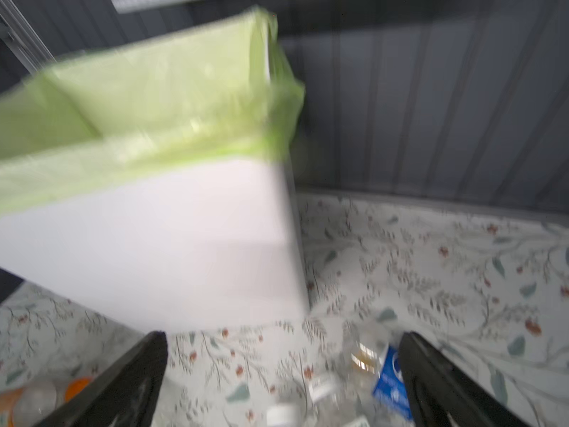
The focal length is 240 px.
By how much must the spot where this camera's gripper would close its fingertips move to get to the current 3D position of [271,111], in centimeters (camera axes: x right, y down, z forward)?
(-0.6, -10.1, 3.5)

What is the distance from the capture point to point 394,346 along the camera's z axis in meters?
0.323

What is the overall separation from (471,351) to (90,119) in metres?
0.575

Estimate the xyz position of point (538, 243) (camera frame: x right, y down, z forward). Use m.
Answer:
(0.389, 0.043, 0.369)

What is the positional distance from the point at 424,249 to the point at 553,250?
17.5 cm

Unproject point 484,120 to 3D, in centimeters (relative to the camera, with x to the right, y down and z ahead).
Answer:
(29.1, -12.8, 34.8)

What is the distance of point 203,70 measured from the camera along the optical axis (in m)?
0.295

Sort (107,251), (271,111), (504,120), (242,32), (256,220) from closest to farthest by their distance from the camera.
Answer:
1. (271,111)
2. (256,220)
3. (107,251)
4. (242,32)
5. (504,120)

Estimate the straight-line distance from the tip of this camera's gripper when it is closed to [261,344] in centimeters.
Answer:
29.2

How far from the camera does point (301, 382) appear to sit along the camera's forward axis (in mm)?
318

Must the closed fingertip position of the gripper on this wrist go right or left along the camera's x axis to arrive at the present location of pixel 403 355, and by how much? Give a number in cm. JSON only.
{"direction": "right", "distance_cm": 4.8}

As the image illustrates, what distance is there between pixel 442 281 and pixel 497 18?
31.7 cm

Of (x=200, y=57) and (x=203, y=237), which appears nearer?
(x=203, y=237)

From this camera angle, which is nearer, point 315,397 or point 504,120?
point 315,397

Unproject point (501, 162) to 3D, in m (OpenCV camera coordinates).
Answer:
(0.348, -0.077, 0.384)

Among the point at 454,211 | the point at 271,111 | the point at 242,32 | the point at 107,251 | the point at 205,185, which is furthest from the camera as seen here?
the point at 454,211

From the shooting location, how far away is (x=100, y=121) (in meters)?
0.328

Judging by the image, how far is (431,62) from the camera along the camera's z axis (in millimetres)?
318

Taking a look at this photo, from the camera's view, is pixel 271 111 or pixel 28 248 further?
pixel 28 248

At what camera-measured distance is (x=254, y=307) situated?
31.5cm

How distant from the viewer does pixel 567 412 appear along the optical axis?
0.847 feet

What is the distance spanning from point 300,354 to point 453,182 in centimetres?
38.6

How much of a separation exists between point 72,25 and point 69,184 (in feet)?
1.741

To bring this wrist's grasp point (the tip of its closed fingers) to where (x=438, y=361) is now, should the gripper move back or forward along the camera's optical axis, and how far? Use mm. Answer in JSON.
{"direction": "back", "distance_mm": 20}

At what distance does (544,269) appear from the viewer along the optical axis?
346 mm

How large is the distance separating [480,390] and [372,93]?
387 millimetres

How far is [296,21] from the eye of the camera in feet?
1.102
